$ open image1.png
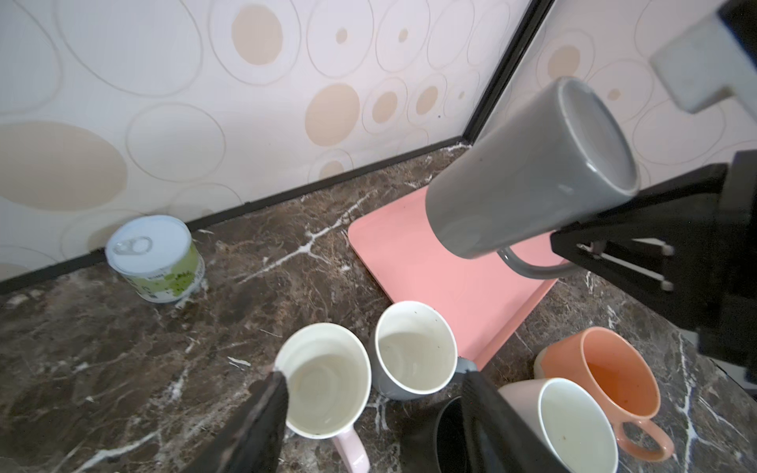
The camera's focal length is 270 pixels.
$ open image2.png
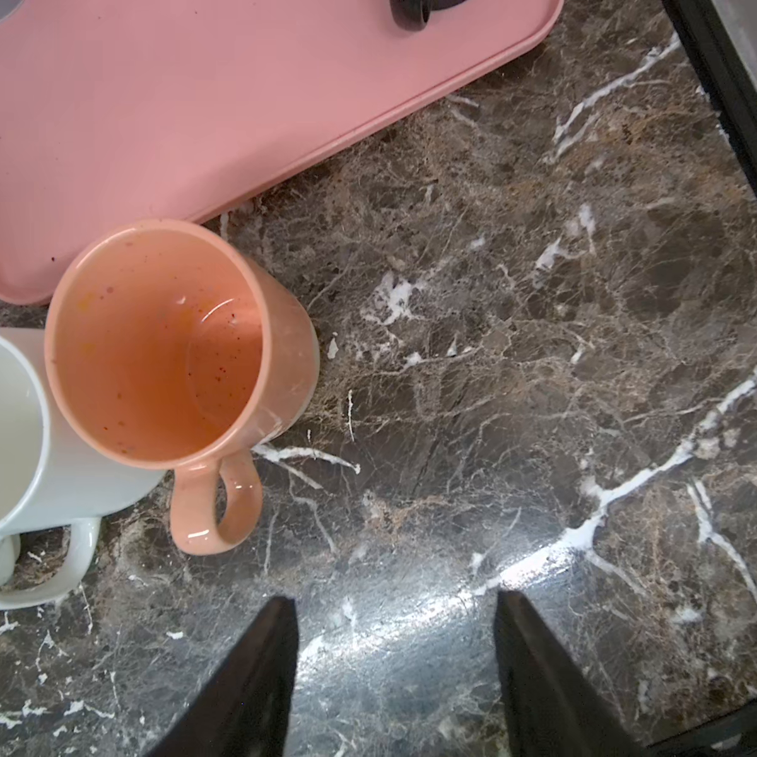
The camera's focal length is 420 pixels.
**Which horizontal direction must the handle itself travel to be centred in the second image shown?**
right

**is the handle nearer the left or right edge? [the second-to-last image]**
right

